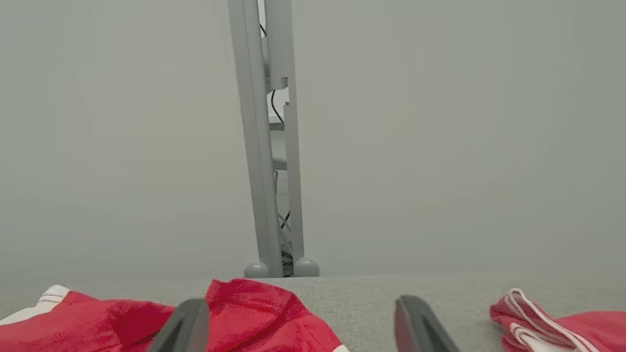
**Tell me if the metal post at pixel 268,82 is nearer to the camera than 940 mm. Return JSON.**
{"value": true}

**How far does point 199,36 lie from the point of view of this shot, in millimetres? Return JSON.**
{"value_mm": 601}

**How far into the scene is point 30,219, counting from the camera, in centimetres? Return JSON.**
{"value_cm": 66.4}

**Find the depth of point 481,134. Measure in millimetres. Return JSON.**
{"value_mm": 637}

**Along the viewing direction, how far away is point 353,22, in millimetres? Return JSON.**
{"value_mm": 603}

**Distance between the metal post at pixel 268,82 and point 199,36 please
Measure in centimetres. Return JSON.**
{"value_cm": 10.4}

